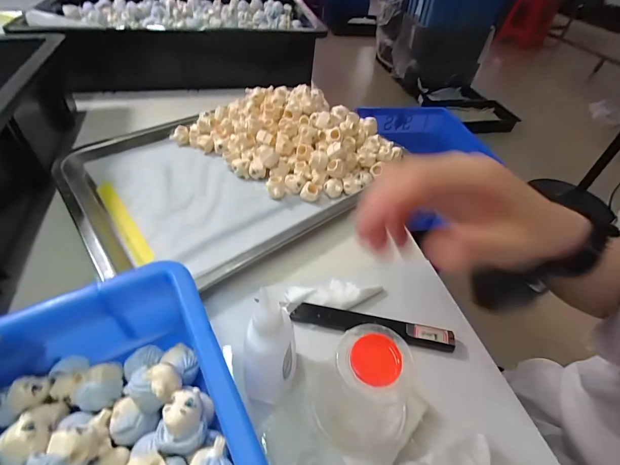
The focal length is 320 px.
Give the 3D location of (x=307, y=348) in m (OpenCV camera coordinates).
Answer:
(-0.002, 0.087, 0.239)

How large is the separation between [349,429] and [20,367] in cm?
19.9

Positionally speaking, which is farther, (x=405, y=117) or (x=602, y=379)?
(x=405, y=117)

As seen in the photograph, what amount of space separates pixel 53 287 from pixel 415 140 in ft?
2.587

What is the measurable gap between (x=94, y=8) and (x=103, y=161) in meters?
0.403

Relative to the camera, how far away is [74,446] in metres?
0.150

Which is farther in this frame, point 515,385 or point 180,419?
point 515,385

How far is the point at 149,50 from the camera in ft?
1.581

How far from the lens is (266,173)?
1.181 ft

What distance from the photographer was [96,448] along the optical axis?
0.162 metres

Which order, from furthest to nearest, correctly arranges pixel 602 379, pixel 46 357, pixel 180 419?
pixel 602 379, pixel 46 357, pixel 180 419

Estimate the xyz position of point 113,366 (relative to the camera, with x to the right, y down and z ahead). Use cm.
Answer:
(-12.1, 8.3, 19.7)

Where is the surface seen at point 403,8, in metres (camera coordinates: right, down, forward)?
(0.682, -1.635, 2.328)

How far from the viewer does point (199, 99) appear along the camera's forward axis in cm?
52.3

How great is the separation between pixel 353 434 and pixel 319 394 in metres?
0.030

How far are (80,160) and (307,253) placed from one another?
11.27 inches

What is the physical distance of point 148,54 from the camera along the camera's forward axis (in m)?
0.487

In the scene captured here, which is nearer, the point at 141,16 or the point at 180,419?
the point at 180,419

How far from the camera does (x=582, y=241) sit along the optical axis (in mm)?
211

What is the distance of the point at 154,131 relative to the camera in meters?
0.407

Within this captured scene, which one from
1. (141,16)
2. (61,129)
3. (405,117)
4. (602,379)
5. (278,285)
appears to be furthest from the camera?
(405,117)

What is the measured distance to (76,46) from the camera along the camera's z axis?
0.446m

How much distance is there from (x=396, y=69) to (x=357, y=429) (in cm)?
274.9
